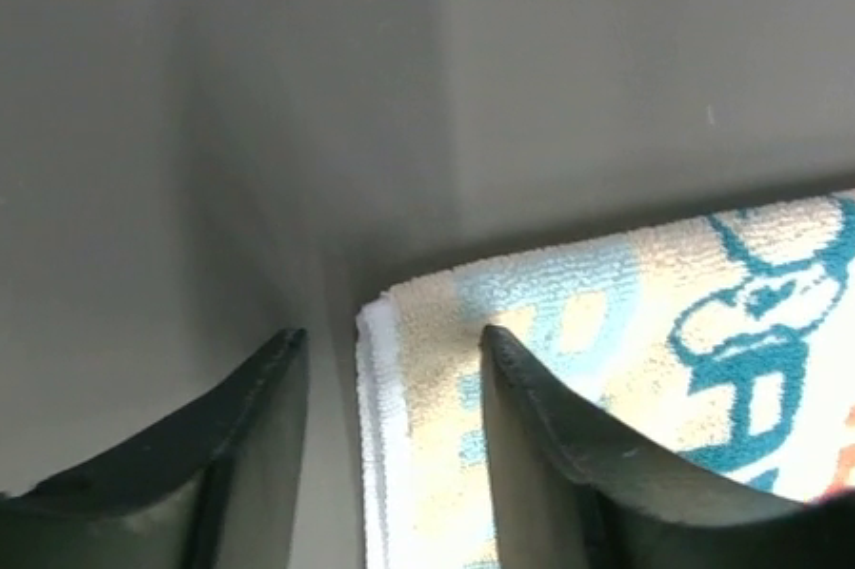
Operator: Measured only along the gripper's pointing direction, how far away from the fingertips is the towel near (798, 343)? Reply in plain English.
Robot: Looks like 24 millimetres.
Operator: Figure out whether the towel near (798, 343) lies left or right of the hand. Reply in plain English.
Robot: Right, I think.
